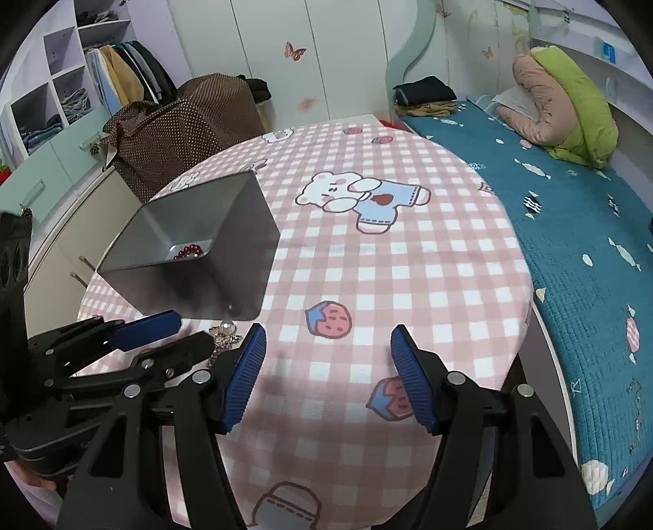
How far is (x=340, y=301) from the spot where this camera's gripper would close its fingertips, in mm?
42

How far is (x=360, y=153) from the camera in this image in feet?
1.003

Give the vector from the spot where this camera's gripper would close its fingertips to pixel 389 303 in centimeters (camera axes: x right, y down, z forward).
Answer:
(3.9, -1.2, 3.0)

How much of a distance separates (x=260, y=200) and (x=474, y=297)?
17.1cm

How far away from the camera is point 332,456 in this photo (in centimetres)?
10.4

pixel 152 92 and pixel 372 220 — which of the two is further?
pixel 152 92

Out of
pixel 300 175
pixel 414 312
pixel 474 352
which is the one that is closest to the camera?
pixel 474 352

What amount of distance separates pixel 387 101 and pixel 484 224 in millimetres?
1470

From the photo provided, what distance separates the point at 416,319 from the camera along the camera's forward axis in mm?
147

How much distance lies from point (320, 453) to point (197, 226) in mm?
227

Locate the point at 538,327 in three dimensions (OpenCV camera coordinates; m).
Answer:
(0.447, 0.132, 0.377)

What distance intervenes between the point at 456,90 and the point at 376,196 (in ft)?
5.213

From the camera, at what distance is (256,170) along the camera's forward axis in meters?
0.336

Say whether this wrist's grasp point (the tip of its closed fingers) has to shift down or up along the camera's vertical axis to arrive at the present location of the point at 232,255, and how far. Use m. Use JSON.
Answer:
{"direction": "up", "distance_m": 0.042}

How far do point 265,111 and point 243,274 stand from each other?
1507 millimetres

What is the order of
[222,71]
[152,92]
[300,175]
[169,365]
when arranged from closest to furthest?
[169,365], [300,175], [152,92], [222,71]

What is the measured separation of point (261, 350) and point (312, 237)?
0.125 meters

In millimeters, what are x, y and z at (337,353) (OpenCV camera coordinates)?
(7, 53, 144)

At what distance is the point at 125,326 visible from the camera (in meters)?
0.124

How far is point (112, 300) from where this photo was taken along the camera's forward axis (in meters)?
0.225

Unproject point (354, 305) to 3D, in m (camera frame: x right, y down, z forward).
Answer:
(0.018, 0.026, 0.164)

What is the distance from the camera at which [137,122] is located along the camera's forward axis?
25.69 inches

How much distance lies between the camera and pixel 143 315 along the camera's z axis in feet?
0.652

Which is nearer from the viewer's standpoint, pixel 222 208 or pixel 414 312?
pixel 414 312

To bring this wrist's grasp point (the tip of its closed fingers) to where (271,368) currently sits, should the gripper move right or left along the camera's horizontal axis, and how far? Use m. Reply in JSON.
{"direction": "left", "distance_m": 0.035}

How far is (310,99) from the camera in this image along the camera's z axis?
4.124 ft
